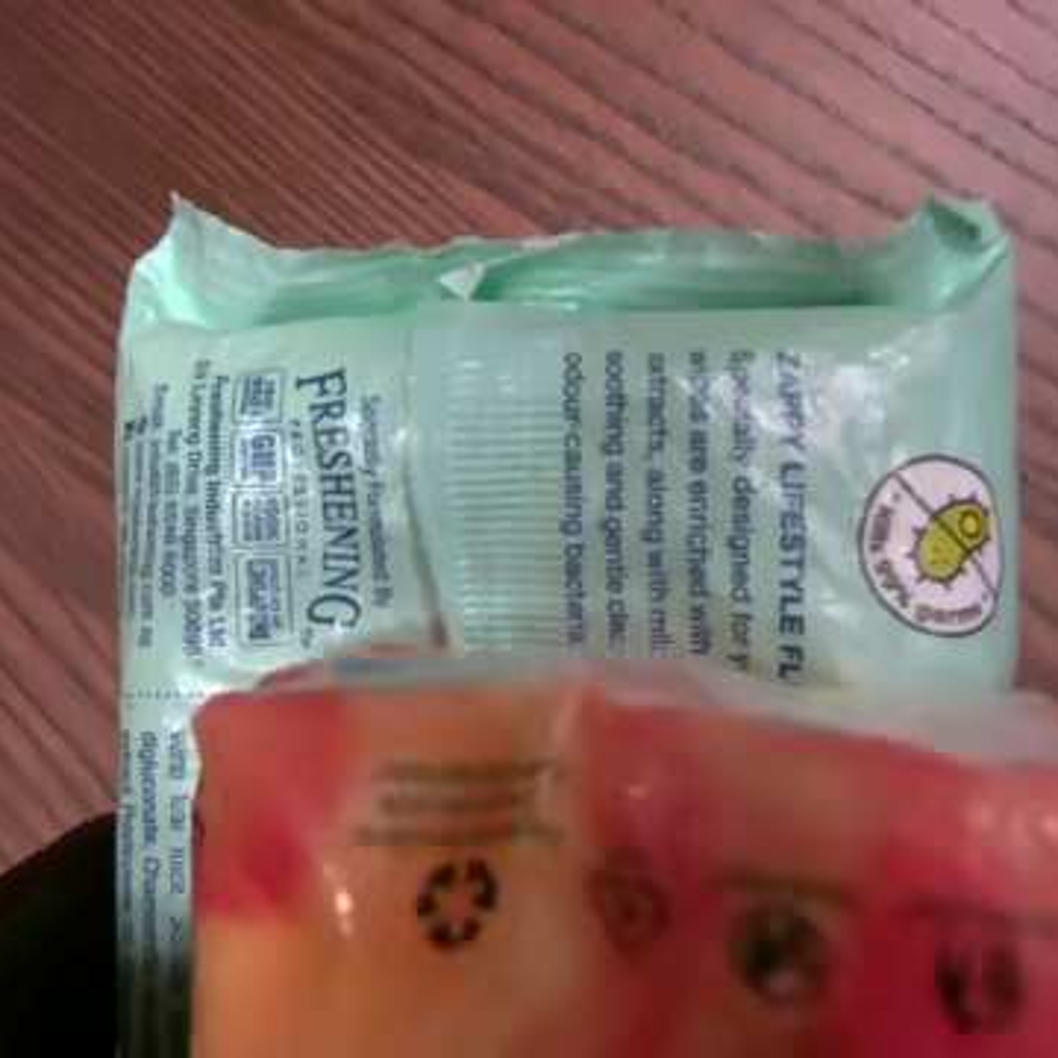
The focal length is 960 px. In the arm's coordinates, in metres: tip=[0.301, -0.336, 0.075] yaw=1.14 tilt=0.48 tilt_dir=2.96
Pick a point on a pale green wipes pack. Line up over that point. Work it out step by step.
Pale green wipes pack: at (601, 442)
Where the gripper would land: (563, 720)
Error right in the image ≈ 0.010 m
Error up in the image ≈ 0.040 m
Image right, in the arm's axes = (cos(yaw), sin(yaw)) = (cos(1.14), sin(1.14)) = (0.418, 0.909)
Image up, in the arm's axes = (-sin(yaw), cos(yaw)) = (-0.909, 0.418)
Move = error right × image right + error up × image up = 0.010 × (0.418, 0.909) + 0.040 × (-0.909, 0.418) = (-0.032, 0.026) m
Goal = tip + move = (0.301, -0.336) + (-0.032, 0.026) = (0.269, -0.310) m
Length of the move = √((-0.032)² + 0.026²) = 0.041 m
Lined up to begin with (within 0.02 m)? 0.041 ≥ 0.02, so no
